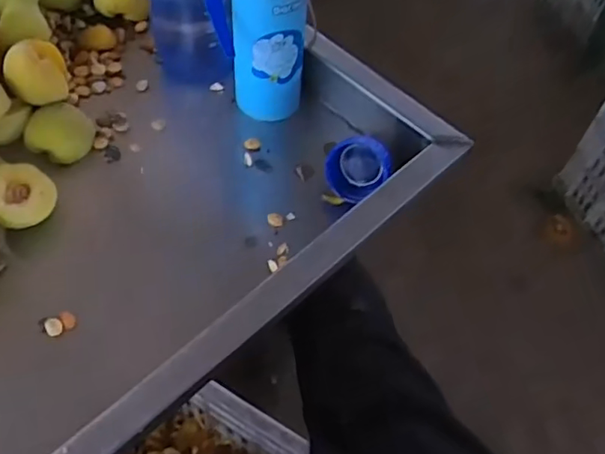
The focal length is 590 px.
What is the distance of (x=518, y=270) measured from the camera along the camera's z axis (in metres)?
1.23

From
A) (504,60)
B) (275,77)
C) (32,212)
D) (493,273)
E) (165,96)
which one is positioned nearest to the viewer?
(32,212)

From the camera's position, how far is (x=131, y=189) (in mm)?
562

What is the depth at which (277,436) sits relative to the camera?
0.57m

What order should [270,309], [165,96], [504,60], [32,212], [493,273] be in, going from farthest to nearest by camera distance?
[504,60] → [493,273] → [165,96] → [32,212] → [270,309]

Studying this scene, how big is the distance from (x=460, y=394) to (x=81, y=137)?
652 millimetres

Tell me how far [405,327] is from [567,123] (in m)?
0.74

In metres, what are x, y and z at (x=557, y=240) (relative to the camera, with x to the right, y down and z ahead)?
(0.493, 0.025, 1.148)

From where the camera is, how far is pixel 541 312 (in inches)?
46.08

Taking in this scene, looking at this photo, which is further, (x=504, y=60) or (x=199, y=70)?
(x=504, y=60)

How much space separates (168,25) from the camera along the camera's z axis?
0.60m

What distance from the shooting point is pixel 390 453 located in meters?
0.54

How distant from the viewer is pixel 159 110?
23.98 inches

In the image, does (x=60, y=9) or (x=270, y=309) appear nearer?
(x=270, y=309)

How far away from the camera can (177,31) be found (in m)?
0.60

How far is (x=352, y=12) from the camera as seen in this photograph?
1.74 metres

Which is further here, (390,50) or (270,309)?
(390,50)

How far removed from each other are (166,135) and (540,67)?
1164mm

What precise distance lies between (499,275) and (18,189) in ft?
3.38

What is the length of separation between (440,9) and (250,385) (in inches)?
42.08

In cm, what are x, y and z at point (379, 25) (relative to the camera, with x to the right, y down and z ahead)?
(21.7, -56.6, 166.5)

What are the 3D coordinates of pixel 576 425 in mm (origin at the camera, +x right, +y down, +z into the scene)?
(414, 299, 897)

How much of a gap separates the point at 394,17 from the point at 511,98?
38.3 cm
